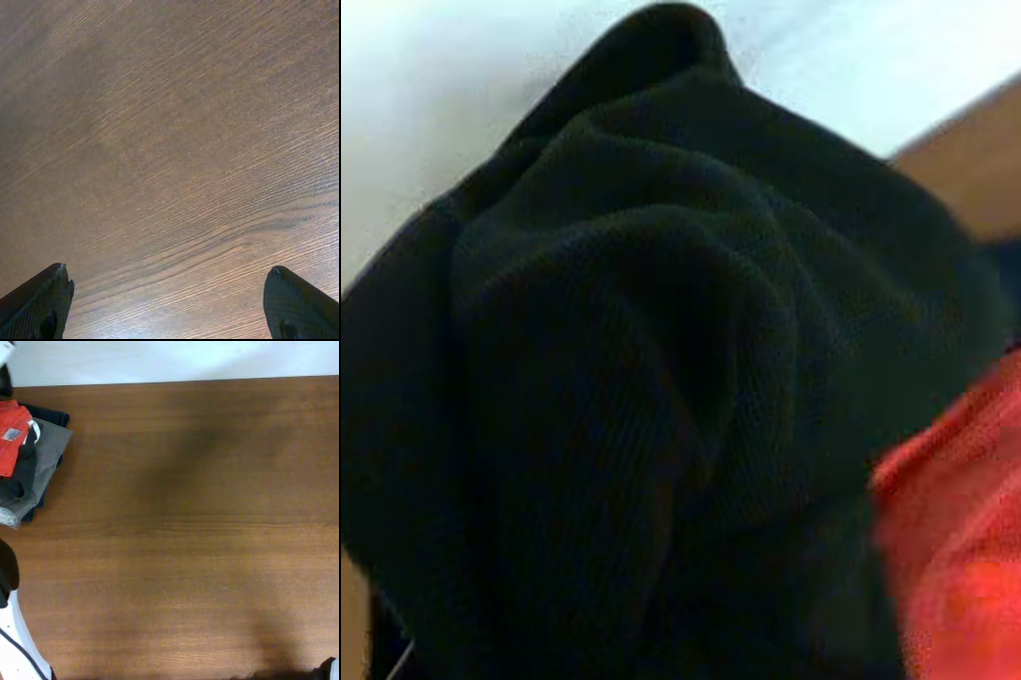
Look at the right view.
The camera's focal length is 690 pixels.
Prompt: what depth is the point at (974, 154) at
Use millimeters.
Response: The camera is 321 mm from the point at (974, 154).

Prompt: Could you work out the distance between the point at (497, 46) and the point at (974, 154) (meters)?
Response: That's roughly 0.213 m.

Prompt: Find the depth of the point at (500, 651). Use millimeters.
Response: It's 67 mm away.

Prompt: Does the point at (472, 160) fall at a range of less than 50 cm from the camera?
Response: Yep

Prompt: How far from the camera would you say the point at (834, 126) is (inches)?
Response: The point at (834, 126) sits about 12.2 in away.

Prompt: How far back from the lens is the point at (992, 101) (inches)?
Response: It's 12.6 in away.

